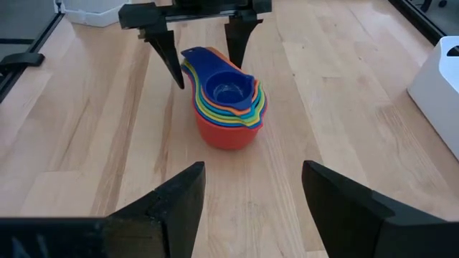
Is the gripper's aim off the blue measuring cup by no more than 5 centimeters? (Y/N)
Y
